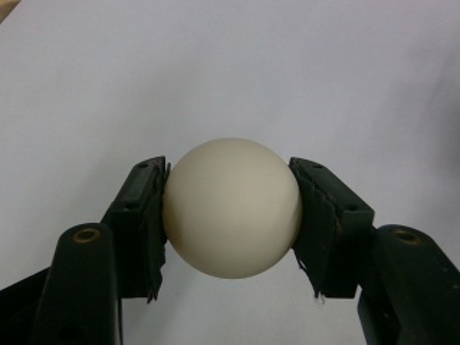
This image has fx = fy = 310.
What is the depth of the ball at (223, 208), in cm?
8.8
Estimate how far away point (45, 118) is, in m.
0.237
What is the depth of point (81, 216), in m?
0.216
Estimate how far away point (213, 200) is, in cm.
8.1
